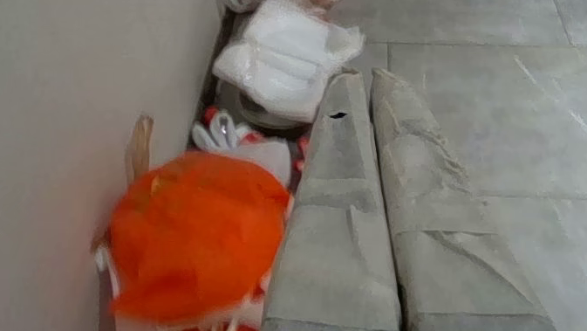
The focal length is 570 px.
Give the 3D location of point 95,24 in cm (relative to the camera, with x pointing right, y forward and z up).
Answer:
(-22.9, 65.6, 16.3)

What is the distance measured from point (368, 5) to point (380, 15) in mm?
49

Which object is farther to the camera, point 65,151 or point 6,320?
point 65,151

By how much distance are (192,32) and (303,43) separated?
8.10 inches

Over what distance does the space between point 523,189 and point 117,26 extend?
0.72 metres

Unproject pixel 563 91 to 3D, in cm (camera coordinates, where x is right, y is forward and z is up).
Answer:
(55.3, 113.7, 15.2)

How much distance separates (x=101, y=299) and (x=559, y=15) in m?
1.16

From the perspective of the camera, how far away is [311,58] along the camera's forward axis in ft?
3.40

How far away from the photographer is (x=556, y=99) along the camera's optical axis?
1124 mm

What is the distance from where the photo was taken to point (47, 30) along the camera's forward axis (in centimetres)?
55.6

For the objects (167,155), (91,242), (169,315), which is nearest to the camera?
(169,315)

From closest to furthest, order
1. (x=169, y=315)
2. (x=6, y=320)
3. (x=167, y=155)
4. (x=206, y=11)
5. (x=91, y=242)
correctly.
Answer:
(x=6, y=320)
(x=169, y=315)
(x=91, y=242)
(x=167, y=155)
(x=206, y=11)

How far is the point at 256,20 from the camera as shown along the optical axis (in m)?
1.10

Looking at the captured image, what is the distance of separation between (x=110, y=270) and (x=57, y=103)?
20.5 centimetres

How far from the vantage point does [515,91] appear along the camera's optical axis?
1.15 metres

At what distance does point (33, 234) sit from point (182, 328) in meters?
0.20

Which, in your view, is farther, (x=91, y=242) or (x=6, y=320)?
(x=91, y=242)

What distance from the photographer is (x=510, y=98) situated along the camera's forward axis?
1.14m

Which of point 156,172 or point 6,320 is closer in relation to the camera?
point 6,320

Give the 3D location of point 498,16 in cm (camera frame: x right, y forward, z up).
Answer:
(48.4, 130.2, 35.2)

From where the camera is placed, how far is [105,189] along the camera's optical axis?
0.71 meters

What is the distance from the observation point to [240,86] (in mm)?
1034

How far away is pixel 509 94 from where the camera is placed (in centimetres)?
113.9
